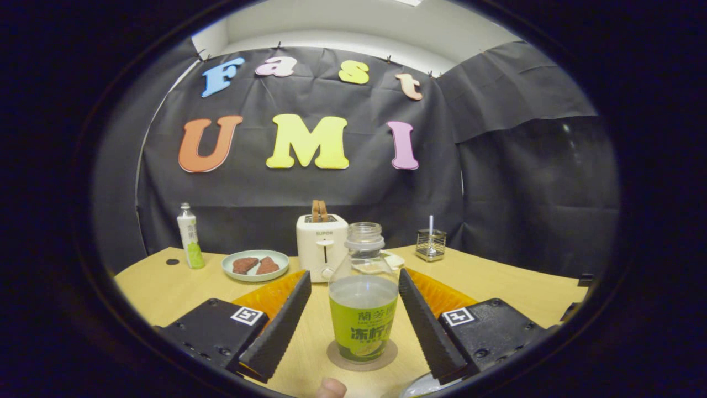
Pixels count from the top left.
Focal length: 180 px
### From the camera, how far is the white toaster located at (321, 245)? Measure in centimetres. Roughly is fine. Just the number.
36

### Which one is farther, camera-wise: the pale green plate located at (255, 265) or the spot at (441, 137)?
spot at (441, 137)

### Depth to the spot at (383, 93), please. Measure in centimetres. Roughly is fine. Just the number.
81

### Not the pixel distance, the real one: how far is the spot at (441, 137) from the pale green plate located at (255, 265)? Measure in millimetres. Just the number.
1145

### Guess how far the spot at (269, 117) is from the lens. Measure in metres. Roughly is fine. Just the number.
0.61

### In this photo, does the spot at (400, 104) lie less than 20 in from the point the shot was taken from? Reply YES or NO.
NO

